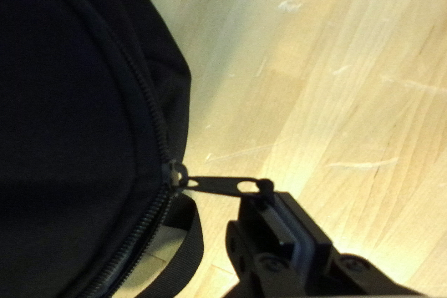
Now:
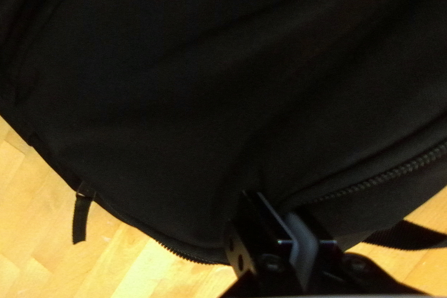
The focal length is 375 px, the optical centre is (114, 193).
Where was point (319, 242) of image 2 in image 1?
on the gripper
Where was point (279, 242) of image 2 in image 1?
on the gripper
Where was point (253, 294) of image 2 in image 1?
on the gripper
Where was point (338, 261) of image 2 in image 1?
on the gripper
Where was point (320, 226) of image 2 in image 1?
on the gripper
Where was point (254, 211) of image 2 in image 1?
on the gripper
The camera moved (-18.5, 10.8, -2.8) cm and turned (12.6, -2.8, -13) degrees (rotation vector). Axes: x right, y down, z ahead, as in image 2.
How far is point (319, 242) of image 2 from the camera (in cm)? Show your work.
In image 1: it moves with the camera, so can't triangulate
Depth by eye ≈ 12.0 cm
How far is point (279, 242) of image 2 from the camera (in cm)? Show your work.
In image 1: it moves with the camera, so can't triangulate
Depth by eye ≈ 12.0 cm
